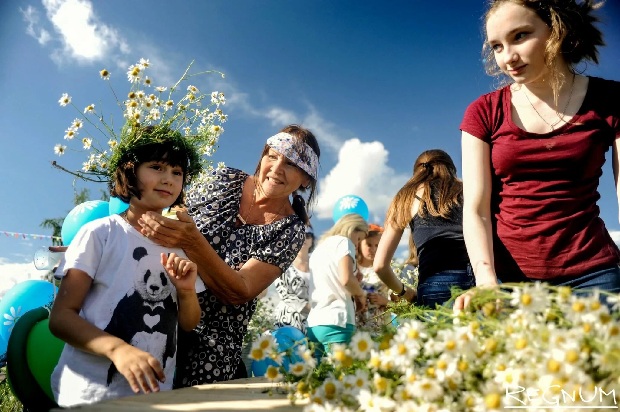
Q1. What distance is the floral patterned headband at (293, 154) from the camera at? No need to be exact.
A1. Estimated at 1.89m.

